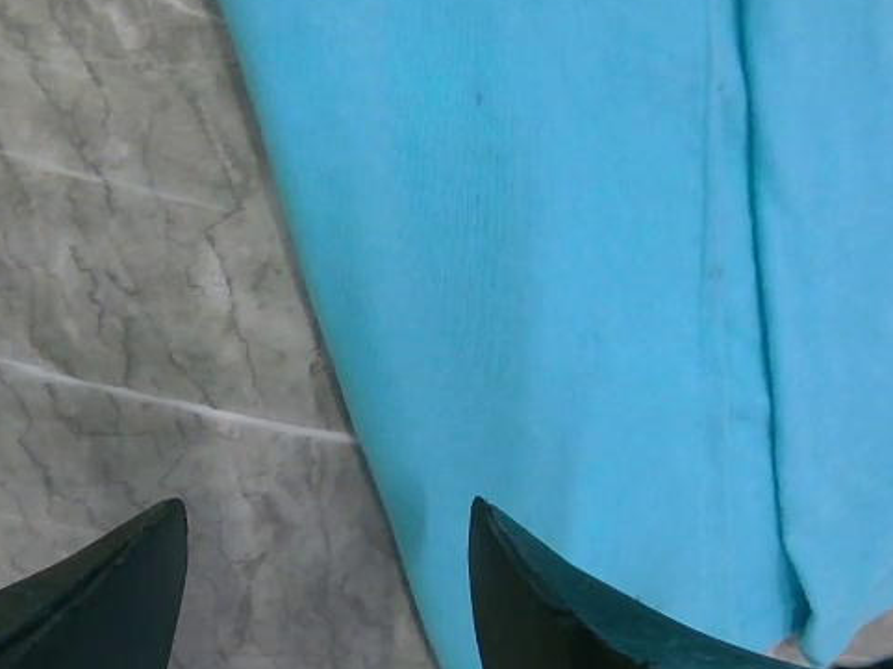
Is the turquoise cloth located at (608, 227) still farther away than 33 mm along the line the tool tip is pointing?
Yes.
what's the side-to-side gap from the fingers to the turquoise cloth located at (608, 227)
Roughly 65 mm to the right.
